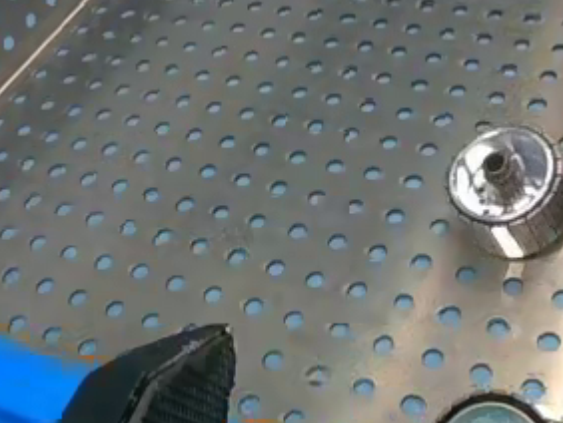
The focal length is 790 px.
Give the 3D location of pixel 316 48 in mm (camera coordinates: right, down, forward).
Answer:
(18, -81, 397)

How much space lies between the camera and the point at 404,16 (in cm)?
39.6

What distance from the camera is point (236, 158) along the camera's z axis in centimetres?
36.5

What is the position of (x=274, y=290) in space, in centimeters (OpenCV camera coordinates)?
(-0.2, 3.1, 31.3)

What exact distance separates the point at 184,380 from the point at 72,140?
33.0cm

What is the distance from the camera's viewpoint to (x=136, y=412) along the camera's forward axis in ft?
0.260

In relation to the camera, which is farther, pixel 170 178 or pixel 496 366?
pixel 170 178

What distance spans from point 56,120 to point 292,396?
0.207 metres

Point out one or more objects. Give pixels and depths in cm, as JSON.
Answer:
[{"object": "metal rollers", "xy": [512, 190], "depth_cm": 27.6}]

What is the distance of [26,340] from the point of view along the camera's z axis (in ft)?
1.114

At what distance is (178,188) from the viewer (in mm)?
365

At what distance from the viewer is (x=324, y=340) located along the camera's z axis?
0.957 feet

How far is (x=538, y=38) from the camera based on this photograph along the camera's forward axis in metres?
0.358

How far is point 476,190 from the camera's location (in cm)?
28.4

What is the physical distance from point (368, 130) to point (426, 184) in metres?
0.044

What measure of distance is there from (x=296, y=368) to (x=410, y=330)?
1.71 inches

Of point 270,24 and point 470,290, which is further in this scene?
point 270,24

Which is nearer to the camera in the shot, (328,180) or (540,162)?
(540,162)
